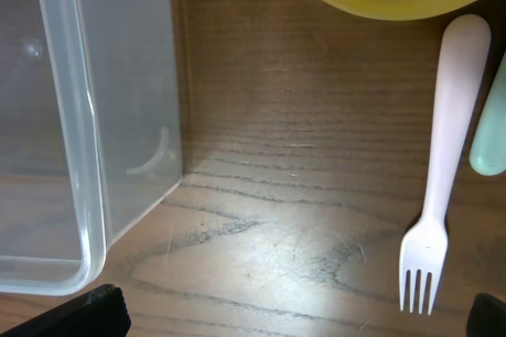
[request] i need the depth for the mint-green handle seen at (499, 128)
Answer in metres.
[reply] 0.175m.
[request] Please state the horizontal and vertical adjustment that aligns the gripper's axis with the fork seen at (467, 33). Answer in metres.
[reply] 0.081m right, then 0.068m up.
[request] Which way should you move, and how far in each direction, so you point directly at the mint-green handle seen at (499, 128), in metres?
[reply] 0.102m right, then 0.025m up.
